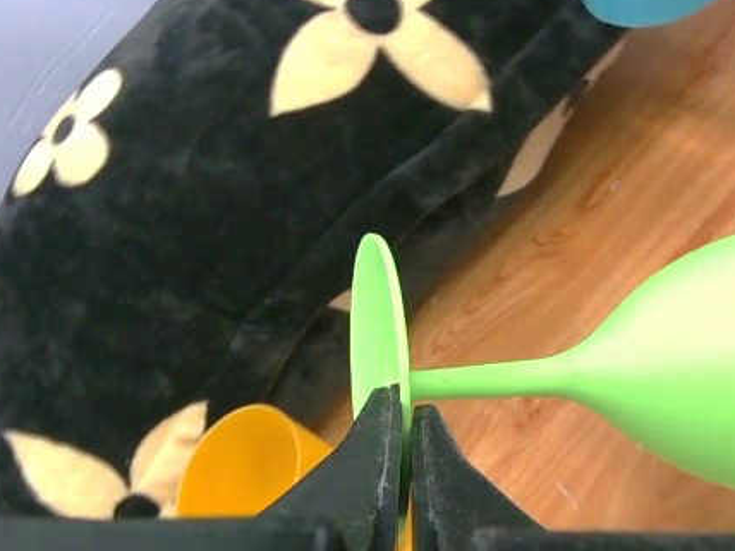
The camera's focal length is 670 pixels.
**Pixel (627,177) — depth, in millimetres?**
500

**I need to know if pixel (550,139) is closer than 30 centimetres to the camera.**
No

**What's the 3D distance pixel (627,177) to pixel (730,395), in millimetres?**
380

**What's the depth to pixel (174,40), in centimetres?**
45.4

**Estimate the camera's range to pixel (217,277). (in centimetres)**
43.5

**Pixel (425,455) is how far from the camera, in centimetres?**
10.1

